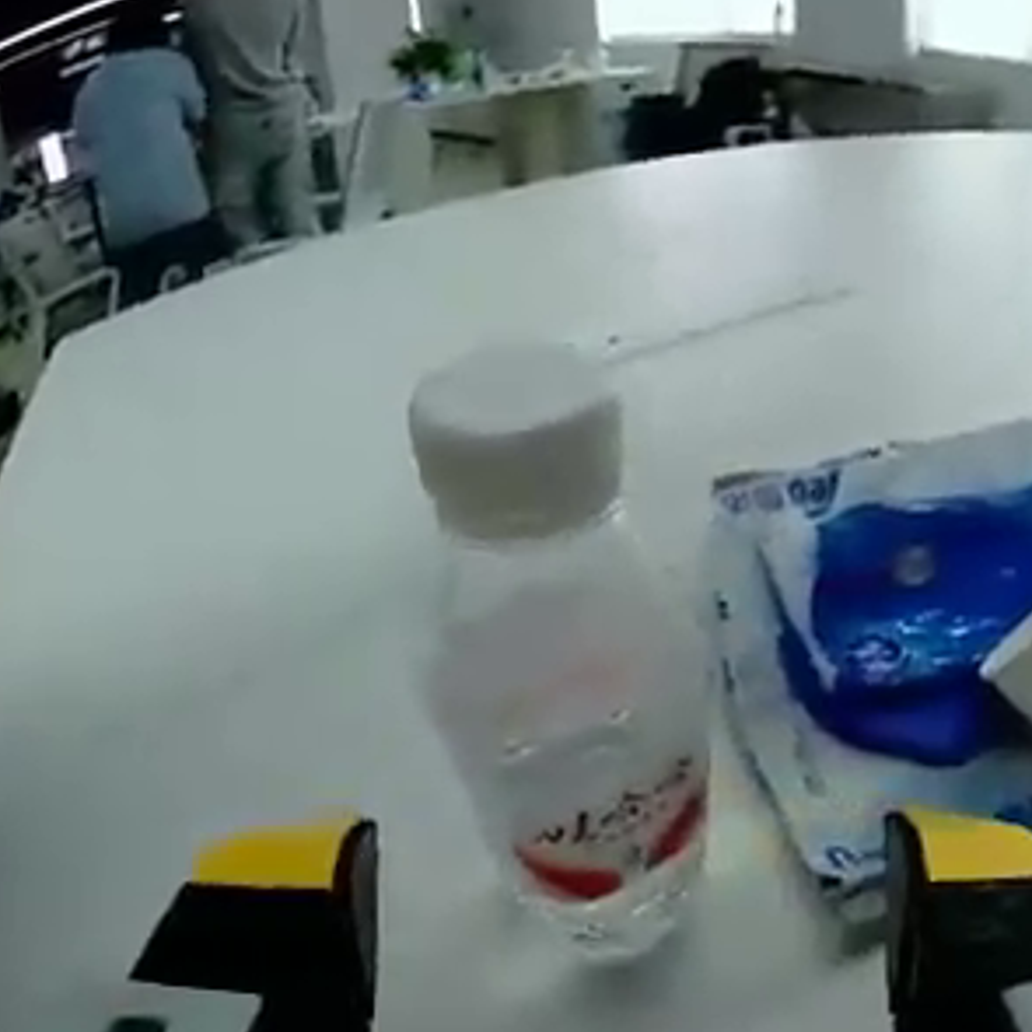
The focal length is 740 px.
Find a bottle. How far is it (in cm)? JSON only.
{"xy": [561, 673], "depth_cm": 11.7}
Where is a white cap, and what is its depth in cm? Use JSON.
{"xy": [516, 428], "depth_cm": 9.5}
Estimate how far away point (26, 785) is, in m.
0.24
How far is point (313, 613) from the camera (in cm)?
32.8
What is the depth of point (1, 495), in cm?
45.5
